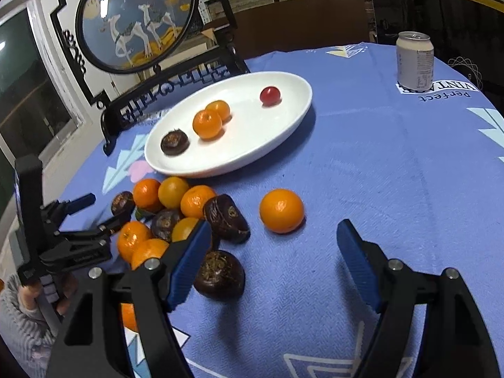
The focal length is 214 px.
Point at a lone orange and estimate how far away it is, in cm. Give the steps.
Location: (282, 211)
Edge pixels: (271, 190), (292, 231)
Size in the image = sqrt((292 - 271)^2 + (231 - 190)^2) = 46 px
Real size ≈ 3.6 cm
Depth = focal length * real size / size in the image = 214 * 3.6 / 46 = 16.7 cm
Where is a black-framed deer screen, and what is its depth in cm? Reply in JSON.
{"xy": [134, 12], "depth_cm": 29.1}
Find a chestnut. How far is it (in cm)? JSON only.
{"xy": [220, 279], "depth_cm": 13.3}
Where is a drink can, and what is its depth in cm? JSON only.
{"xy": [415, 60], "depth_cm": 23.4}
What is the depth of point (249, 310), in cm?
13.1
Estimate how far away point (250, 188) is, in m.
0.22
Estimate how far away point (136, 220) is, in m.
0.21
